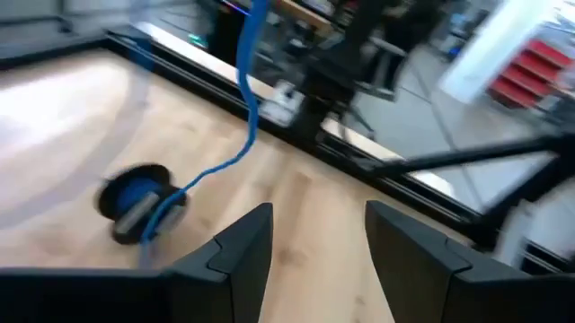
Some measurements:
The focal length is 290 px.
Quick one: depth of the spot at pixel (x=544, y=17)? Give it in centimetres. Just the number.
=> 388.5
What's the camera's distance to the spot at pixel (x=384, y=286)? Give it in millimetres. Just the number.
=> 88
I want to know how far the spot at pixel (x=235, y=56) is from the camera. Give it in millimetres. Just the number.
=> 2071
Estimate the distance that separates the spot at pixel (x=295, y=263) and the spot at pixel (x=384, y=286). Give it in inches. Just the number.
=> 9.8
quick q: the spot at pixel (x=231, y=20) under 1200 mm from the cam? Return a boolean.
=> False
